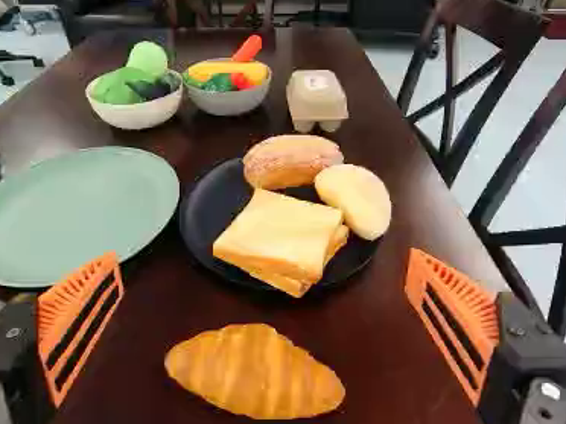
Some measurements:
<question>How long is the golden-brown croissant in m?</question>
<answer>0.133</answer>
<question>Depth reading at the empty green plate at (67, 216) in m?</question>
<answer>0.450</answer>
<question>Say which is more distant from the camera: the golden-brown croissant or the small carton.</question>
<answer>small carton</answer>
